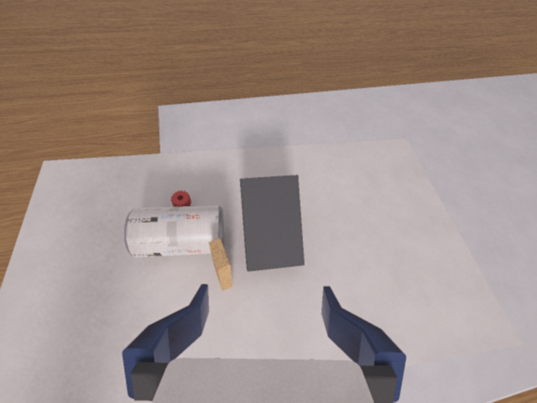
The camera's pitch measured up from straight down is 33°.
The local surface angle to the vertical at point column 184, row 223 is 78°.
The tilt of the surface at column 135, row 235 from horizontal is 34°.
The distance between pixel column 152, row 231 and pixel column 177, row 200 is 9.0 centimetres.
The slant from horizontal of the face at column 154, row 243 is 56°.
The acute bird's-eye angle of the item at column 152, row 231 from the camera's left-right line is 5°.
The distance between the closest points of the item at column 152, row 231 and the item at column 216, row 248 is 0.6 centimetres.
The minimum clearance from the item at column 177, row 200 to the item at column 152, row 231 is 2.1 centimetres.
